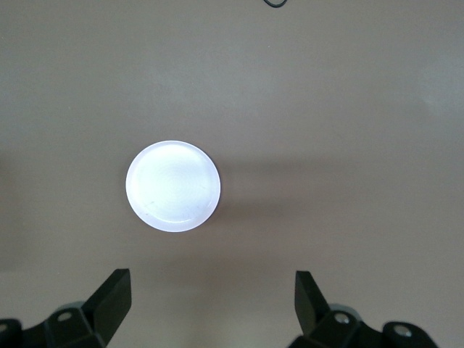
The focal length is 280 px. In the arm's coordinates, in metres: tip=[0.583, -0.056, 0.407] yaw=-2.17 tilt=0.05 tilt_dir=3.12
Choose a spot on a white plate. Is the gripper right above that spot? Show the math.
White plate: at (172, 185)
Where the gripper would land: (220, 172)
Gap right in the image ≈ -0.098 m
Gap up in the image ≈ -0.026 m
Image right, in the arm's axes = (cos(yaw), sin(yaw)) = (cos(-2.17), sin(-2.17)) = (-0.564, -0.826)
Image up, in the arm's axes = (-sin(yaw), cos(yaw)) = (0.826, -0.564)
Move = gap right × image right + gap up × image up = -0.098 × (-0.564, -0.826) + (-0.026) × (0.826, -0.564) = (0.034, 0.096) m
New position = tip + move = (0.583, -0.056) + (0.034, 0.096) = (0.617, 0.040) m
Length of the move = √(0.034² + 0.096²) = 0.102 m
Lined up (within 0.02 m)? 0.102 ≥ 0.02, so no
